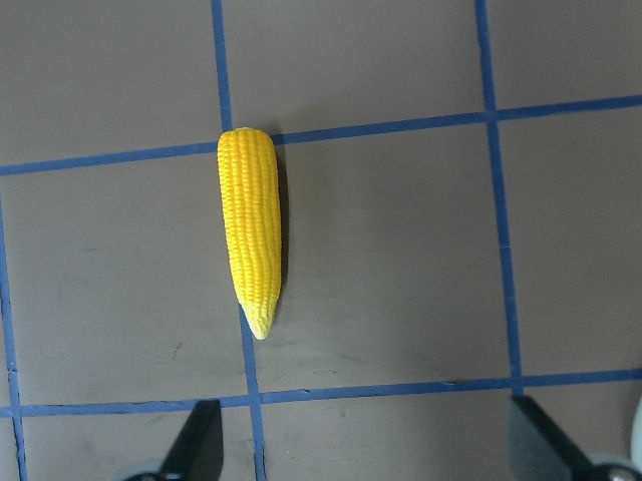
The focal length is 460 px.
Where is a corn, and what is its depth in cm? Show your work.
Pixel: (248, 177)
Edges: (244, 128), (263, 337)
Apparent size = sqrt((263 - 244)^2 + (337 - 128)^2) = 210 px
Actual size: about 18.2 cm
Distance from the camera = focal length * actual size / apparent size = 460 * 18.2 / 210 = 39.9 cm
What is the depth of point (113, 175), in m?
0.443
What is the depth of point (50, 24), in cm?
44.5
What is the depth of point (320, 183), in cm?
42.7
